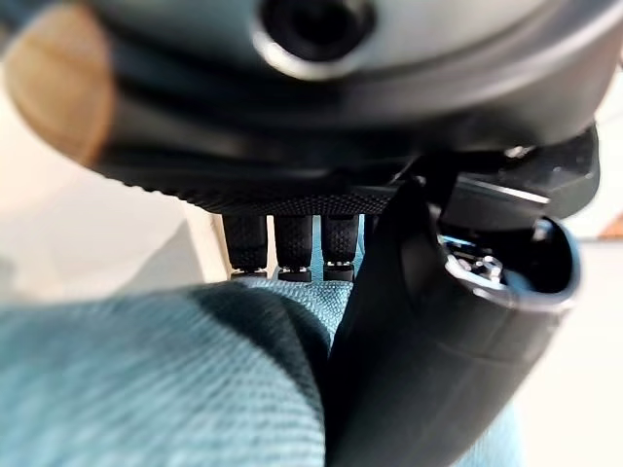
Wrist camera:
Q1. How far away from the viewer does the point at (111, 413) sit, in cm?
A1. 4.9 cm

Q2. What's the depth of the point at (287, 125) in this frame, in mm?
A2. 53 mm

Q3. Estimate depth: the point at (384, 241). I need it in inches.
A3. 2.6 in

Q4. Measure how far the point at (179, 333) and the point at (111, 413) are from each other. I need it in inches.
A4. 0.8 in

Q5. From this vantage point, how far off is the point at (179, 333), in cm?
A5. 6.9 cm

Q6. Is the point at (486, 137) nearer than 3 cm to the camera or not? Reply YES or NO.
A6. NO

